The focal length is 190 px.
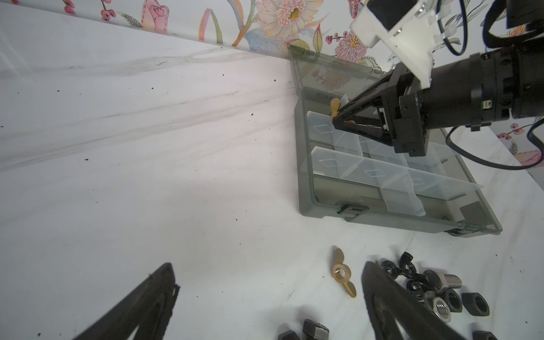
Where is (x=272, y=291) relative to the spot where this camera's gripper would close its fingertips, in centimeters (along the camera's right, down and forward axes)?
(0.3, 7.3, 10.5)

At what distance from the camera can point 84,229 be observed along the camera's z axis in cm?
18.3

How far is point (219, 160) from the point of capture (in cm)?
25.8

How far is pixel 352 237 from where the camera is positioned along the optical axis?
255 millimetres

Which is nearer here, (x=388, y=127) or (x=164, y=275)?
(x=164, y=275)

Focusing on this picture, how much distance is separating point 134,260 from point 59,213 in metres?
0.085

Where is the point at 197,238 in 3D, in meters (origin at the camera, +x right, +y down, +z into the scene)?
(-0.078, 0.073, 0.205)

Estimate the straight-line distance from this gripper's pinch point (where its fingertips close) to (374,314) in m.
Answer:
0.049

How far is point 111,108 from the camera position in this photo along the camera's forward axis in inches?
9.99

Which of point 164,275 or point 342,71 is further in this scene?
point 342,71

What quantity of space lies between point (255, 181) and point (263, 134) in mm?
81

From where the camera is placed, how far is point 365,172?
0.261 meters

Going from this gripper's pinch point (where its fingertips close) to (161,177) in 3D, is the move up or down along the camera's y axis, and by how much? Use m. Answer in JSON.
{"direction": "up", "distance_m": 0.037}

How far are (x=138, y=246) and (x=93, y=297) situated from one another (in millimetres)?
45

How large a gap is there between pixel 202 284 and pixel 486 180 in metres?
0.572

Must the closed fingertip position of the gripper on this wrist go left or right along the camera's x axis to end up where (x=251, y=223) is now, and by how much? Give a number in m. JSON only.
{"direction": "left", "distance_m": 0.022}

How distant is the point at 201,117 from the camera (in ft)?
0.939

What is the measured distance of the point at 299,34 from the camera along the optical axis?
1.412ft

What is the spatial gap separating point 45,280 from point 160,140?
158mm

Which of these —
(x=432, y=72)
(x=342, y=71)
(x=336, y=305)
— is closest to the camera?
(x=432, y=72)

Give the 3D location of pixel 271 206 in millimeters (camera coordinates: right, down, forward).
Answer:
(2, 49, 246)

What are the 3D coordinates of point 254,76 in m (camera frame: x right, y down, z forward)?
(-0.030, -0.162, 0.370)

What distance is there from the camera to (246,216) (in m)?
0.231

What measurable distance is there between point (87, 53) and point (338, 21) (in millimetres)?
473

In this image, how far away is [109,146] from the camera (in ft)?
0.749

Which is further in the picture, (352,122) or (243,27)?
(243,27)

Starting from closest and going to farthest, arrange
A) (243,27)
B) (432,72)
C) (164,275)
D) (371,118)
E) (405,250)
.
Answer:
1. (164,275)
2. (432,72)
3. (371,118)
4. (405,250)
5. (243,27)
